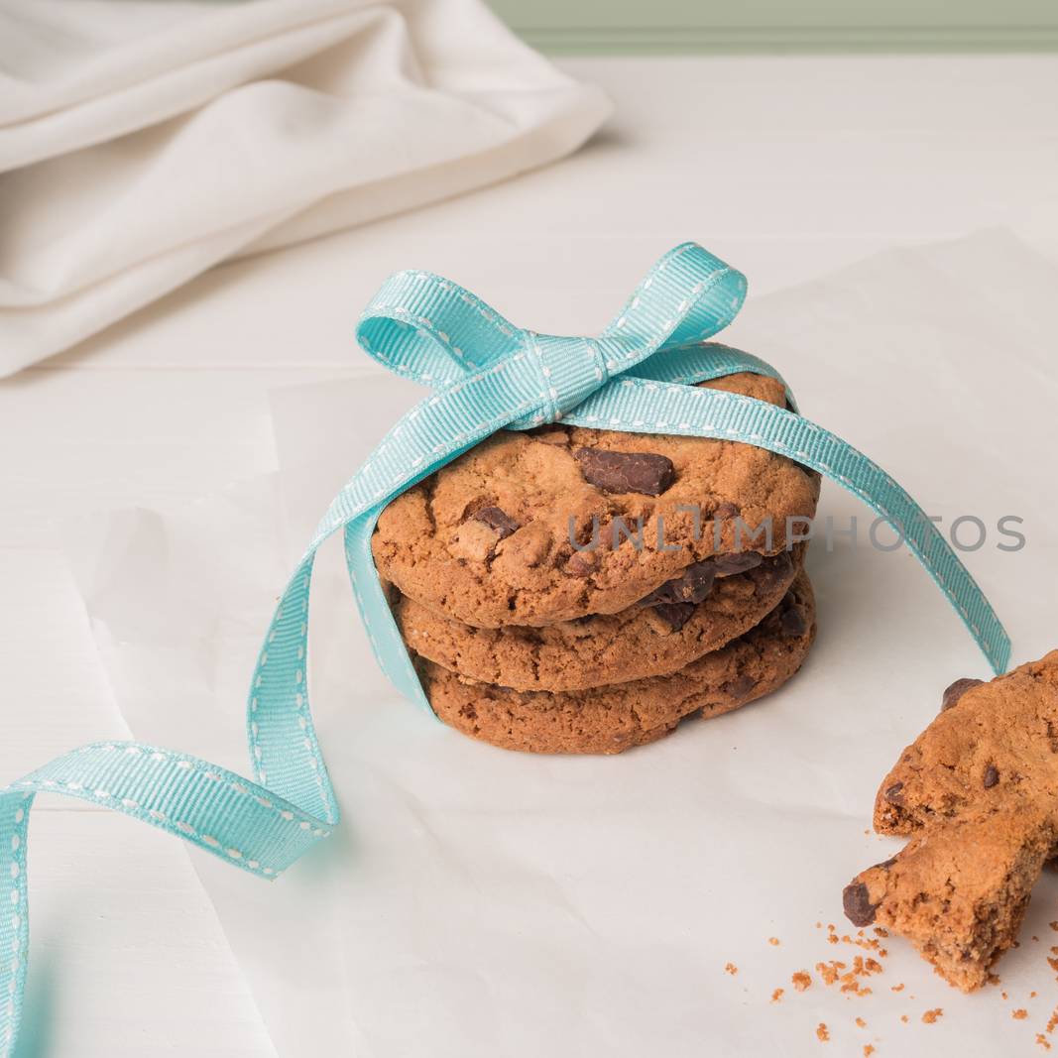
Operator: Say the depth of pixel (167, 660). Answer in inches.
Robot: 18.1
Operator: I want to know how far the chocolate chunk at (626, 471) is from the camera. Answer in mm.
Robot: 420
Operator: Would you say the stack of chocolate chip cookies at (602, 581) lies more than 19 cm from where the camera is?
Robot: yep
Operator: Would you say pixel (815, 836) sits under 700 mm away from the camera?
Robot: yep
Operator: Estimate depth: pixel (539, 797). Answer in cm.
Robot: 43.2
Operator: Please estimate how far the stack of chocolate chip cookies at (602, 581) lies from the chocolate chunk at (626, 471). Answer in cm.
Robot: 2.2
